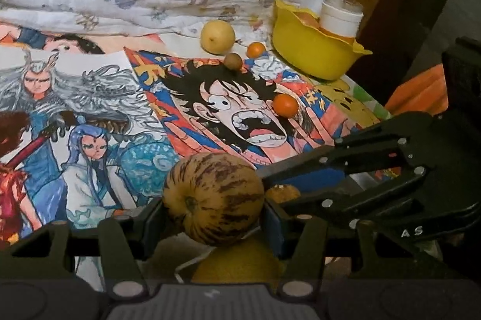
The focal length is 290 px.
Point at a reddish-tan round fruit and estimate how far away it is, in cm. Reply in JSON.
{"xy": [213, 194], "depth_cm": 13.1}
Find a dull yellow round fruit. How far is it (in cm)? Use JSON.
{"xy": [217, 36], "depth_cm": 43.0}
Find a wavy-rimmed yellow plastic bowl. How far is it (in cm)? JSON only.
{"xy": [321, 55], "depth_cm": 49.2}
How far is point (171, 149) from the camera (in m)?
0.25
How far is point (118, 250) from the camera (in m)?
0.08
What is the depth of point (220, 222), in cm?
13.0
